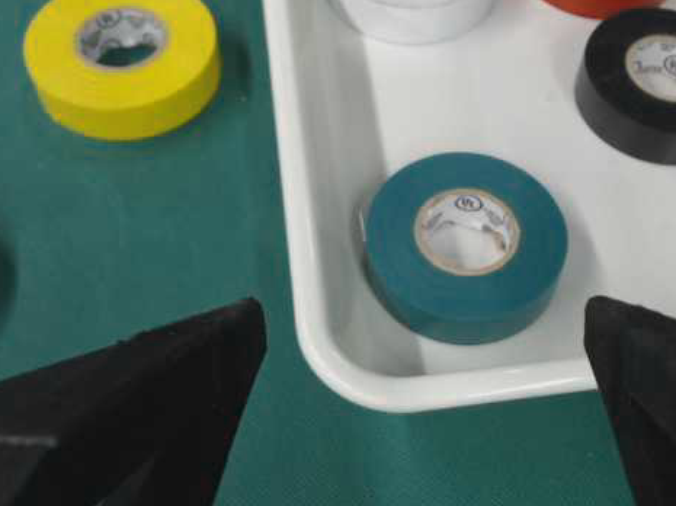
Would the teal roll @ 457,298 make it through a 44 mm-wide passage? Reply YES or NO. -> NO.
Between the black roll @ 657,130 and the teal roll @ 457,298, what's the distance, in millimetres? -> Straight line: 110 mm.
